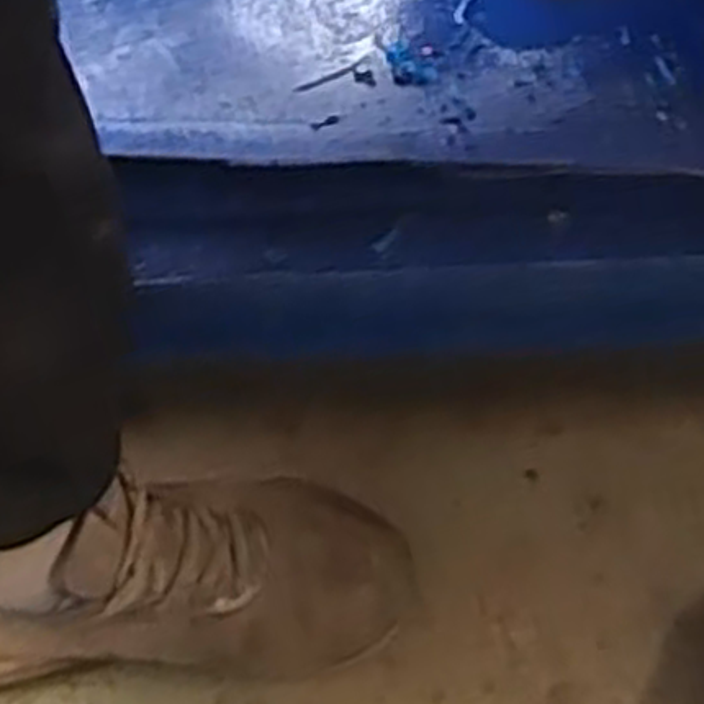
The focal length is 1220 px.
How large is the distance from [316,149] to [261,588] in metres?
0.24

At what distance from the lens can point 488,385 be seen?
79.5cm

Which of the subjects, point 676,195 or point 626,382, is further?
point 626,382

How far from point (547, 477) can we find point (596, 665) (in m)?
0.12

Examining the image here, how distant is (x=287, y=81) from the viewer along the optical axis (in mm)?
649

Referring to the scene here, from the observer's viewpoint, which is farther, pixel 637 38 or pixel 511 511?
pixel 511 511

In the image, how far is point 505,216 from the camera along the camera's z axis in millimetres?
595

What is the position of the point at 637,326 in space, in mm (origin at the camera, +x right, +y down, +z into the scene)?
(144, -13, 607)

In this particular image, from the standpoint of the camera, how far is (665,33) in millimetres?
637

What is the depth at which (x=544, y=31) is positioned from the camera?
0.67 m

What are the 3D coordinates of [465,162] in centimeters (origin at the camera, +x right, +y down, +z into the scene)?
(5.6, -9.2, 58.9)

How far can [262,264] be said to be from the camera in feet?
1.95

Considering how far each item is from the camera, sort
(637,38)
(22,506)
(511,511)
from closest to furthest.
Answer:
(22,506)
(637,38)
(511,511)

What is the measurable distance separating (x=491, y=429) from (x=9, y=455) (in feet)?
1.09

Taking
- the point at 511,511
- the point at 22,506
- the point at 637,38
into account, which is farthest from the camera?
the point at 511,511

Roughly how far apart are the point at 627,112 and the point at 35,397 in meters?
0.32

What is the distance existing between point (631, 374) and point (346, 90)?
0.931ft

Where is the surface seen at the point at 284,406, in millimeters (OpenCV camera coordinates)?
(-44, 35, 791)

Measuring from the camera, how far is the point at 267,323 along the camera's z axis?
628mm

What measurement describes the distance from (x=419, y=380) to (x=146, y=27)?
28.3 cm

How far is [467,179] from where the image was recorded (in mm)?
602

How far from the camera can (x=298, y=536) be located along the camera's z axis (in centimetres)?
68.9

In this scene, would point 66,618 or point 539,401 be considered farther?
point 539,401
